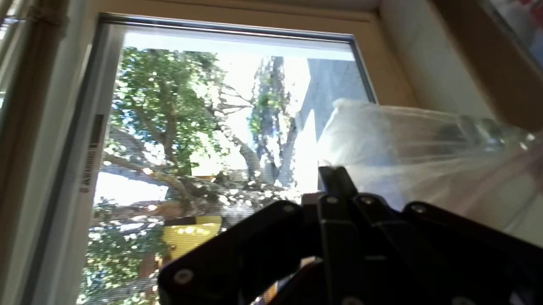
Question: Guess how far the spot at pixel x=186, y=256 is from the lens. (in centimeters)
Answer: 9.3 centimeters

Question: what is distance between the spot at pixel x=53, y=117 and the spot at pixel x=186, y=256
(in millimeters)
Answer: 294 millimeters

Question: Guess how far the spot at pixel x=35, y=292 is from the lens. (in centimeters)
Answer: 24.5 centimeters

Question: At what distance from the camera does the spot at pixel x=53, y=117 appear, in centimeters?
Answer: 30.6 centimeters

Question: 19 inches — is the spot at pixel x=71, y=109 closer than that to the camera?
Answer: yes

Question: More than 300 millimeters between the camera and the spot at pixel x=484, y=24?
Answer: yes

